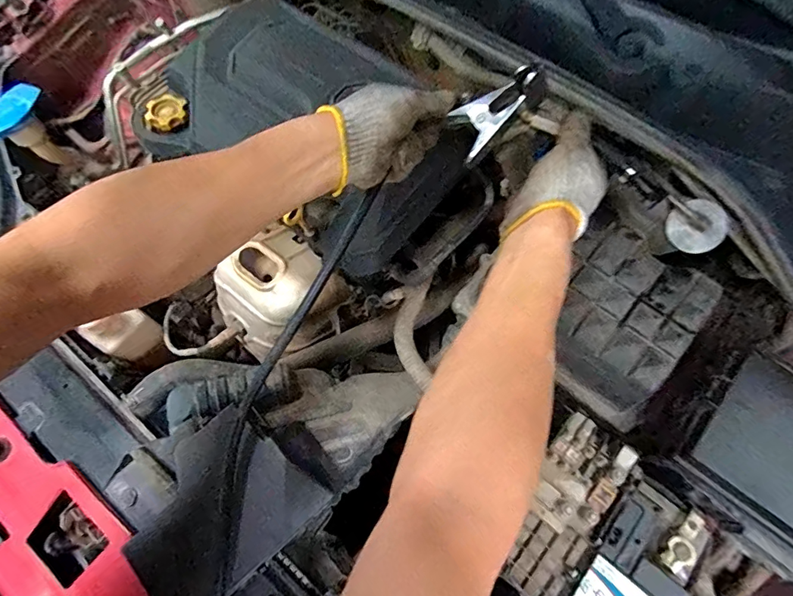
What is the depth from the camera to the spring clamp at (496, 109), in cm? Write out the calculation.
Edge pixels: (464, 159), (545, 86)
Physical span across the line of sight ≈ 10.9 cm
Span in pixels = √((545 - 464)² + (159 - 86)²) = 109 px
Focal length ≈ 450 px
Distance = focal length × physical span / span in pixels = 450 × 10.9 / 109 = 45.0 cm
